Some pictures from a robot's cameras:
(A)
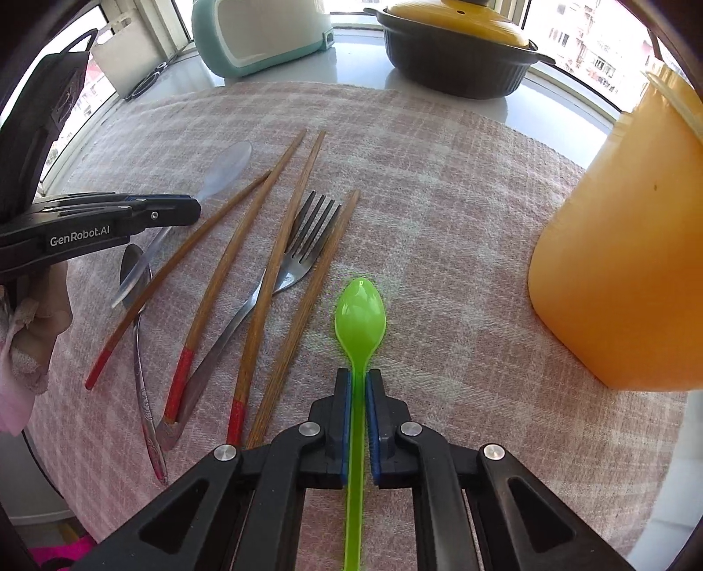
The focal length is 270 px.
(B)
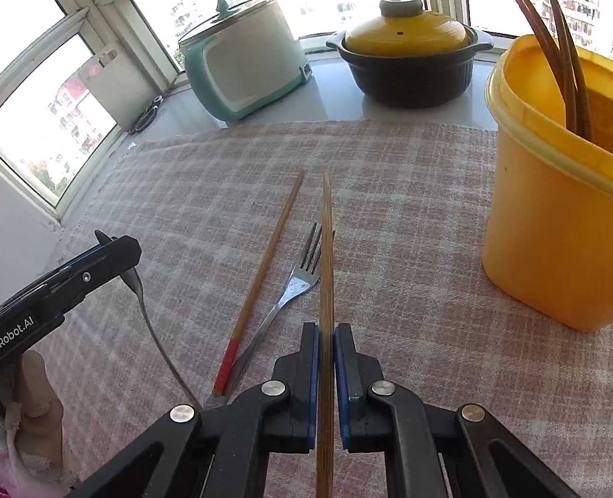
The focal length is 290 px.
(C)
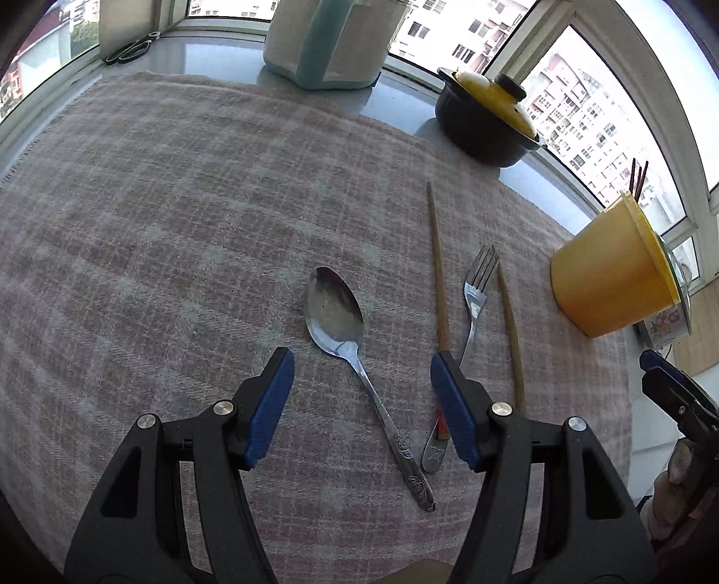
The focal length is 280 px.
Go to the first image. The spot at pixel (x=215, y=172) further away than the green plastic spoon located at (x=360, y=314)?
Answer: Yes.
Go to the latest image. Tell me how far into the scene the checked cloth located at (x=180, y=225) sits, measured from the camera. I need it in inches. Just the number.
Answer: 5.9
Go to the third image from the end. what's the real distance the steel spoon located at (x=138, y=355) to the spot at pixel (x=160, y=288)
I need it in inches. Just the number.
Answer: 1.9
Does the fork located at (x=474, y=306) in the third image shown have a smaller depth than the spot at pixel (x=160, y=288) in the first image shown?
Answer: No.
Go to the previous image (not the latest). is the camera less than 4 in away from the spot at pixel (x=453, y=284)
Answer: No.
